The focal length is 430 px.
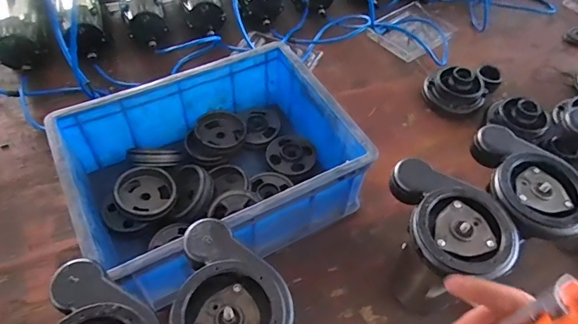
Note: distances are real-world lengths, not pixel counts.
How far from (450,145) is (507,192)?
0.982 ft

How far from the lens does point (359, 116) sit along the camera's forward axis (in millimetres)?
884

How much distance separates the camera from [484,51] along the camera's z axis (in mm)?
1010

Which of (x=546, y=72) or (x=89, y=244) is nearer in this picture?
(x=89, y=244)

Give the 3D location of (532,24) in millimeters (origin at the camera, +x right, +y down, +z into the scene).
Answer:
(594, -335, 1052)

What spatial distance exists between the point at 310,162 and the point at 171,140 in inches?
10.05

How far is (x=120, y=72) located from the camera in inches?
37.73

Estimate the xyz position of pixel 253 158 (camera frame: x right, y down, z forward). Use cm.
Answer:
(-6.3, -0.6, 77.7)

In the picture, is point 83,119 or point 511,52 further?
point 511,52

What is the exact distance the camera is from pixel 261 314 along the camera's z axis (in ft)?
1.489

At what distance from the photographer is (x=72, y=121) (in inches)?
26.08

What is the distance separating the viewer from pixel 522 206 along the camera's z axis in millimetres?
523

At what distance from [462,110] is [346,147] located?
314 millimetres

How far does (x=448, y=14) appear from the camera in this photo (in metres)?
1.095

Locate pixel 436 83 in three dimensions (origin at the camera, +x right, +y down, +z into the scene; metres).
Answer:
(0.294, -0.157, 0.863)

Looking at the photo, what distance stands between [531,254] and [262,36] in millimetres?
691

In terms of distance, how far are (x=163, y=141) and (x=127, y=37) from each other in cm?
34.1

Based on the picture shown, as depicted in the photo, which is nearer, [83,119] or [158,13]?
[83,119]

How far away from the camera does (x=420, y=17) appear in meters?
1.062

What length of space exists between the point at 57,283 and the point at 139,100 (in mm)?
335

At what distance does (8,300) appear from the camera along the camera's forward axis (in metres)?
0.623

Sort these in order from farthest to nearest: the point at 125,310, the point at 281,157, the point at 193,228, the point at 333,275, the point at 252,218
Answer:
the point at 281,157 → the point at 333,275 → the point at 252,218 → the point at 193,228 → the point at 125,310

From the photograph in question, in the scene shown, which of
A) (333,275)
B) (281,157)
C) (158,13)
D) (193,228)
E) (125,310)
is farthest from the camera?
(158,13)
